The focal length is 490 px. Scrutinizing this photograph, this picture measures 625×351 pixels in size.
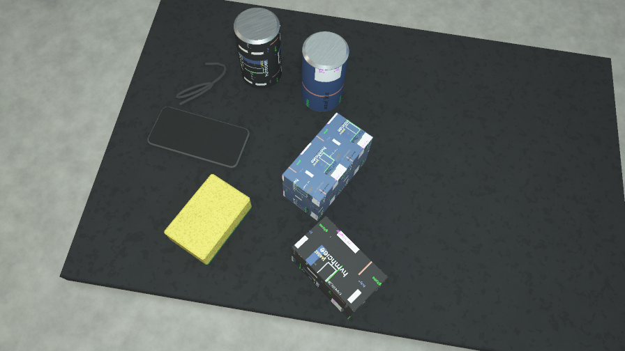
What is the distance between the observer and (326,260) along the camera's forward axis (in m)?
0.61

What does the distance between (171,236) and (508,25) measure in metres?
1.75

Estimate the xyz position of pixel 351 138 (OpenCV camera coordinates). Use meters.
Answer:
(0.054, -0.052, 0.676)

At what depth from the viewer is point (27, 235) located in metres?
1.55

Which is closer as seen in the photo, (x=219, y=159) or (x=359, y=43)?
(x=219, y=159)

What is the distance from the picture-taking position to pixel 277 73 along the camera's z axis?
30.54 inches

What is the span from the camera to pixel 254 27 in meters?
0.69

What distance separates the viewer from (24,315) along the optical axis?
1.46 metres

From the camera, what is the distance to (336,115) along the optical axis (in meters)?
0.69

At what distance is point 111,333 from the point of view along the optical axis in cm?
144.7

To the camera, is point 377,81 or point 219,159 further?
point 377,81

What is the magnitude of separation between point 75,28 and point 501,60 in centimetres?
165.1

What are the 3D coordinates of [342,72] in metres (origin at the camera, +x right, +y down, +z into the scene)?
(0.044, -0.148, 0.702)

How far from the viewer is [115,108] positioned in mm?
1744

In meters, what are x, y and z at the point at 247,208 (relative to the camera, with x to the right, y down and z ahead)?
(-0.092, 0.047, 0.699)

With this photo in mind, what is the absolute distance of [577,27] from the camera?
195.7 cm

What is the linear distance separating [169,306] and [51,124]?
30.90 inches

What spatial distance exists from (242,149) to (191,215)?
13.5cm

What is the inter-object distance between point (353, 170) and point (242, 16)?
273 millimetres

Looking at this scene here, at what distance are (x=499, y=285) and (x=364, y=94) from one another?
1.171 ft
